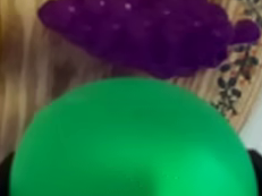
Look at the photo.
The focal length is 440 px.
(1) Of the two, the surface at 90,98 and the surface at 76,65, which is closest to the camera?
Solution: surface at 90,98
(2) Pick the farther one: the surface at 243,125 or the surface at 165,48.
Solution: surface at 243,125
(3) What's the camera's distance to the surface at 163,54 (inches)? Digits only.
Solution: 10.1
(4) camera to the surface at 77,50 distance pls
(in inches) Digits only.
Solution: 12.4
